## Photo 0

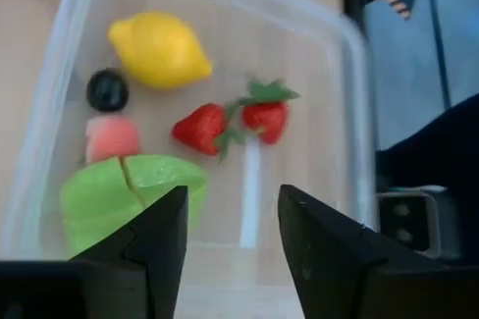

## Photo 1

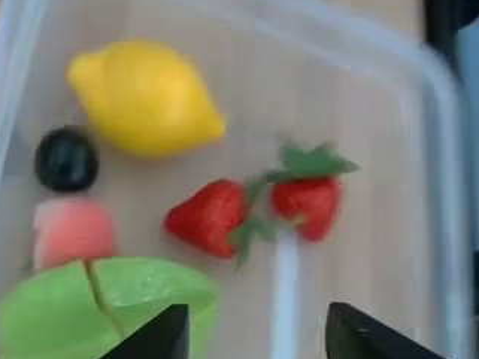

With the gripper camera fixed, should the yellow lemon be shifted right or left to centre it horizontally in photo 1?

right

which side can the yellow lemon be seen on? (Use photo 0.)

left

